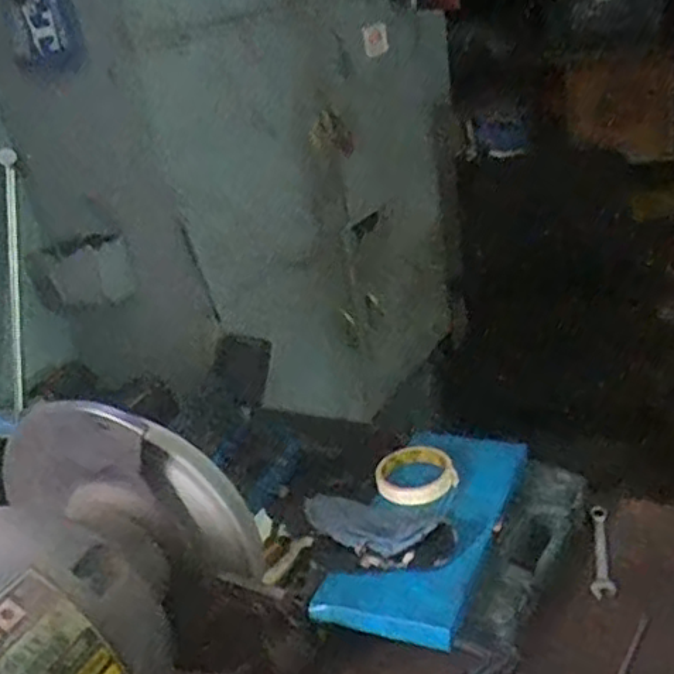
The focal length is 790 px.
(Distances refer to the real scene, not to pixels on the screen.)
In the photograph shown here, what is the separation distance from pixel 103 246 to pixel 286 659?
757mm

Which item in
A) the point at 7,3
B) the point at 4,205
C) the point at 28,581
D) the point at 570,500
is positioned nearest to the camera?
the point at 28,581

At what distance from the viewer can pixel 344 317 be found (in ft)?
5.127

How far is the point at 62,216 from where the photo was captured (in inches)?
50.72

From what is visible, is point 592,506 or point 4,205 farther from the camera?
point 4,205

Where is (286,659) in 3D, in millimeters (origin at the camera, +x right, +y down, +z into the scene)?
(-51, 324, 796)

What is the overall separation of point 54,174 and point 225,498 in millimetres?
1012

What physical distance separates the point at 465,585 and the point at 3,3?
1028 millimetres

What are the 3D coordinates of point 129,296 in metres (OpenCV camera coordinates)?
(-0.342, -0.067, 1.304)

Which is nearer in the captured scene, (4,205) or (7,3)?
(7,3)

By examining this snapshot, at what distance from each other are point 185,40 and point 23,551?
1.020 meters

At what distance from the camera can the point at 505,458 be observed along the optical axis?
1.001 meters

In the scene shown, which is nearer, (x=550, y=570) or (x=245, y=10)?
(x=550, y=570)

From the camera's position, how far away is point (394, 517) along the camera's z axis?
2.905ft

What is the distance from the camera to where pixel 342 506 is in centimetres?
89.3

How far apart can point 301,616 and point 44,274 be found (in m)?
0.774

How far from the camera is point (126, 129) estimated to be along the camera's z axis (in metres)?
1.203

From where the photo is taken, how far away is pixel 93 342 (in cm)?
132.4

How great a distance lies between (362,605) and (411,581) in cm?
5.9

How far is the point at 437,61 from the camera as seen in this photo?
1.783 m

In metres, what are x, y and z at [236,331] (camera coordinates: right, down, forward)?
(-0.163, -0.009, 1.283)

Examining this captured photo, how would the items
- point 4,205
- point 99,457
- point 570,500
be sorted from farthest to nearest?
point 4,205, point 570,500, point 99,457

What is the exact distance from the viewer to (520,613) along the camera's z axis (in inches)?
32.17
